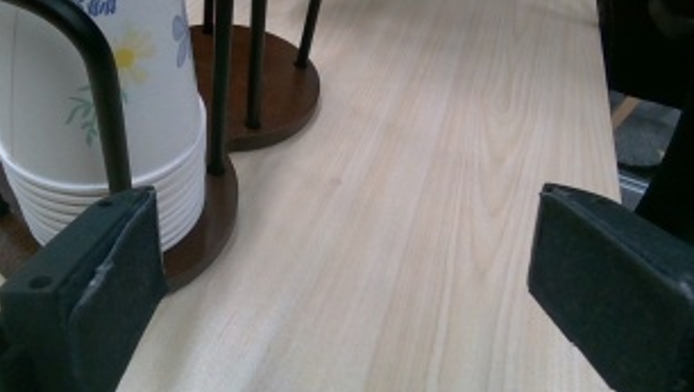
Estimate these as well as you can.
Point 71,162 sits 14.1 cm from the camera.
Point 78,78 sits 12.3 cm from the camera.
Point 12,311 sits 5.9 cm from the camera.
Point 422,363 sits 19.8 cm from the camera.
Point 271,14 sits 35.0 cm from the camera.
